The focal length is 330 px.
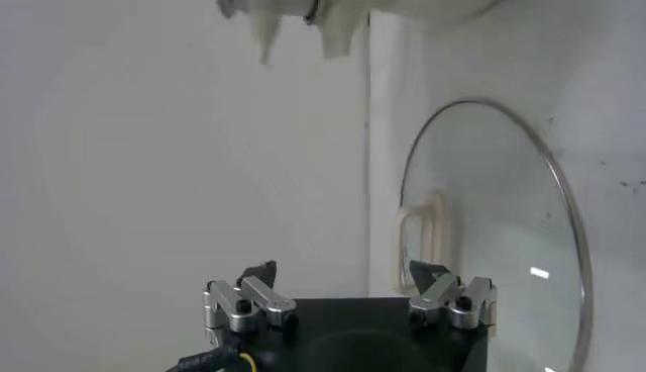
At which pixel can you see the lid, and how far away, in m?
(494, 233), 0.297 m

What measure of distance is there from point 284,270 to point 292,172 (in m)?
0.19

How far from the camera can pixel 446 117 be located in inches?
14.42

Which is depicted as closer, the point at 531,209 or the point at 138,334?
the point at 531,209

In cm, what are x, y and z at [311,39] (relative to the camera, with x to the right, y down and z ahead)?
(-2.1, -27.5, 60.4)

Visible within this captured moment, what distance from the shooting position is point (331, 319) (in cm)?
15.9

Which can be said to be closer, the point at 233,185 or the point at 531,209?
the point at 531,209

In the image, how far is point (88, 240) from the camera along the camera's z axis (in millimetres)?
587

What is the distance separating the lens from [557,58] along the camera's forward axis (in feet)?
0.73

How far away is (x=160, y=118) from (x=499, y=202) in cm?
54.1

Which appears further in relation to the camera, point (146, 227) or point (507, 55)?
point (146, 227)

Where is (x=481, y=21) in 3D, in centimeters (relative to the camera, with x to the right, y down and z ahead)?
(14.4, -15.4, 30.0)

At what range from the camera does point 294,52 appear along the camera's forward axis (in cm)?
60.2

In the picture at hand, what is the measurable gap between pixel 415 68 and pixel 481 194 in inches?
8.25

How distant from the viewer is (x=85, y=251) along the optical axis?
58.9cm

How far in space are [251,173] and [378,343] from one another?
517mm

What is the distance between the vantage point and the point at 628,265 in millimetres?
190

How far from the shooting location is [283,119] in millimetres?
616
